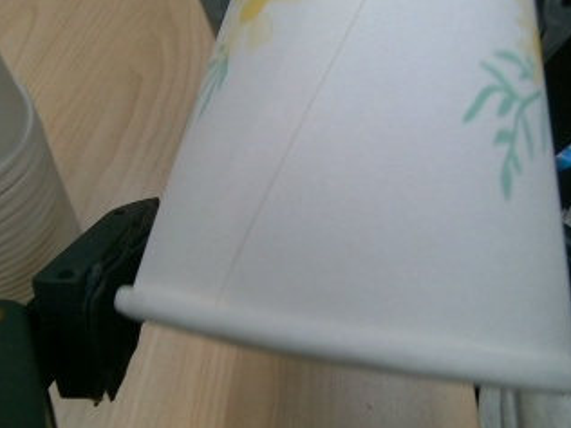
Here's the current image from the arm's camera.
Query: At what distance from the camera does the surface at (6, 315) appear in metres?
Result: 0.063 m
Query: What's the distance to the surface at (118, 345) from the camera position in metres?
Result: 0.075 m
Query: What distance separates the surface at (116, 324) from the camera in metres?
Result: 0.074 m
